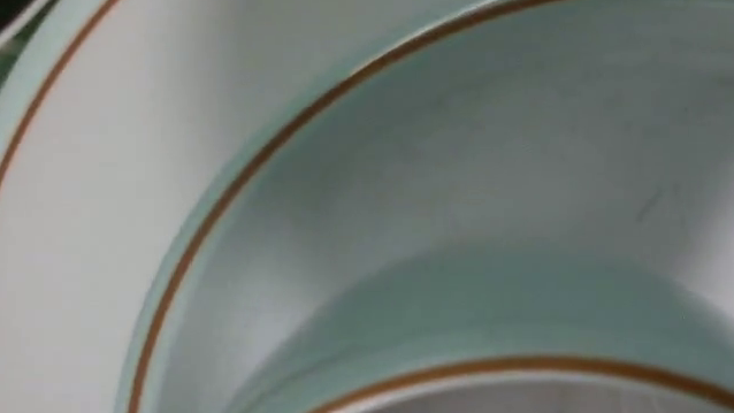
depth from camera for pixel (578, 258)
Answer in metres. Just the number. 0.153
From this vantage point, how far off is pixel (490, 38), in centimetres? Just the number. 14.5
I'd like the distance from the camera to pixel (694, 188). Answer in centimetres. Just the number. 15.1
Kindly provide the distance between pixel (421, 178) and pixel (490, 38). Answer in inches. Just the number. 0.9
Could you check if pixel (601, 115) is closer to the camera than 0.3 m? yes
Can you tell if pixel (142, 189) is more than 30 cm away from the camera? no
